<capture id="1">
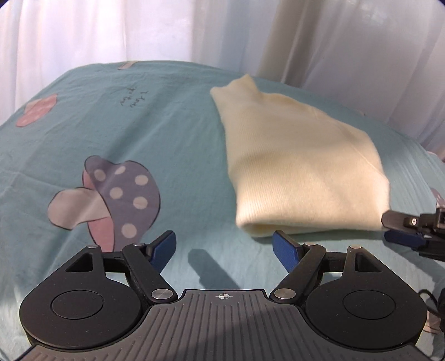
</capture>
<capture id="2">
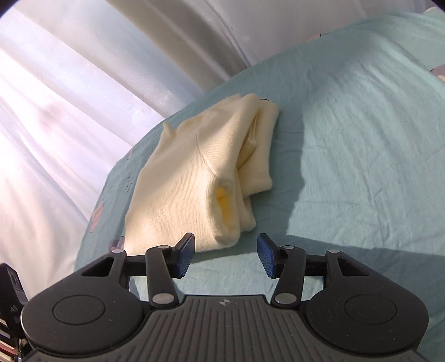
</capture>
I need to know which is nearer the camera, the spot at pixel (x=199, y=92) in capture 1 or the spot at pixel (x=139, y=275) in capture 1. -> spot at pixel (x=139, y=275) in capture 1
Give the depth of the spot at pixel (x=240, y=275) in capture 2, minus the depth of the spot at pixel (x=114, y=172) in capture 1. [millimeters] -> -67
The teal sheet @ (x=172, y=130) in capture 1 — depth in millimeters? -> 291
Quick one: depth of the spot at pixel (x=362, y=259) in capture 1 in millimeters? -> 75
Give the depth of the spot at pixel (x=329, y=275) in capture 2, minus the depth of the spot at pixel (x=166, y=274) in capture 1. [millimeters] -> -102
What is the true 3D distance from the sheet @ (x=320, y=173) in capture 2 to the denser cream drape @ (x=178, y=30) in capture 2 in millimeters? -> 472
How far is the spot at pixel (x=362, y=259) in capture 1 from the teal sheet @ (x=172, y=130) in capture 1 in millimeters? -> 278
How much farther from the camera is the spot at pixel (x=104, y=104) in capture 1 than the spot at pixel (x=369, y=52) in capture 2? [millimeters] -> 134
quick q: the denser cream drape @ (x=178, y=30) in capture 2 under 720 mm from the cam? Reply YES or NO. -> YES
